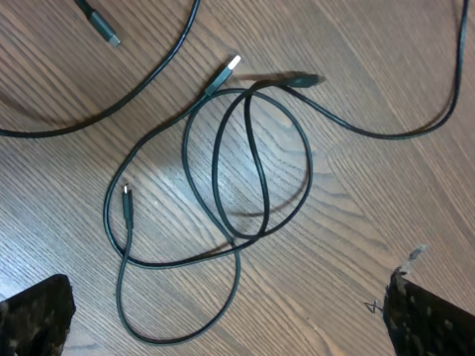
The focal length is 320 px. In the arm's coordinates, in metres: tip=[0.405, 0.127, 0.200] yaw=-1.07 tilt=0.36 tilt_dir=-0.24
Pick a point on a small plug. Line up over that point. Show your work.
Small plug: at (125, 190)
Where the gripper would land: (174, 173)
Gap right in the image ≈ -0.042 m
Gap up in the image ≈ -0.010 m
Image right, in the arm's axes = (cos(yaw), sin(yaw)) = (cos(-1.07), sin(-1.07)) = (0.480, -0.877)
Image up, in the arm's axes = (-sin(yaw), cos(yaw)) = (0.877, 0.480)
Move = gap right × image right + gap up × image up = -0.042 × (0.480, -0.877) + (-0.010) × (0.877, 0.480) = (-0.029, 0.032) m
New position = tip + move = (0.405, 0.127) + (-0.029, 0.032) = (0.376, 0.159) m
Distance to move = √((-0.029)² + 0.032²) = 0.043 m
Lined up to begin with (within 0.02 m)? 0.043 ≥ 0.02, so no
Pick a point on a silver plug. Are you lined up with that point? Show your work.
Silver plug: at (228, 68)
Where the gripper would land: (174, 173)
Gap right in the image ≈ 0.045 m
Gap up in the image ≈ 0.091 m
Image right, in the arm's axes = (cos(yaw), sin(yaw)) = (cos(-1.07), sin(-1.07)) = (0.480, -0.877)
Image up, in the arm's axes = (-sin(yaw), cos(yaw)) = (0.877, 0.480)
Move = gap right × image right + gap up × image up = 0.045 × (0.480, -0.877) + 0.091 × (0.877, 0.480) = (0.101, 0.004) m
New position = tip + move = (0.405, 0.127) + (0.101, 0.004) = (0.506, 0.131) m
Distance to move = √(0.101² + 0.004²) = 0.101 m
Lined up (within 0.02 m)? 0.101 ≥ 0.02, so no
